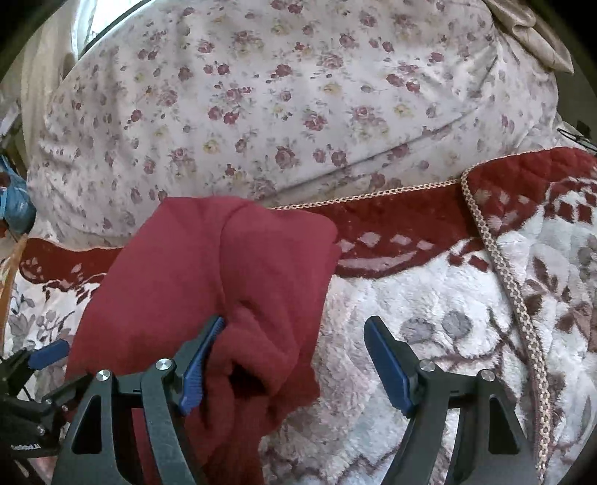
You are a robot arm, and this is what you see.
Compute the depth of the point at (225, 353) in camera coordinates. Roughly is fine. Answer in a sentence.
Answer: That's 0.08 m.
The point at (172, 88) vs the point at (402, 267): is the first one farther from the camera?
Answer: Yes.
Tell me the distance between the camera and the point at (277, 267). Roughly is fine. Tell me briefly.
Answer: 0.12 m.
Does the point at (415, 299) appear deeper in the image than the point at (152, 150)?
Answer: No.
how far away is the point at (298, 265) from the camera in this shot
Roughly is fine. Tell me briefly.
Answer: 0.13 m.
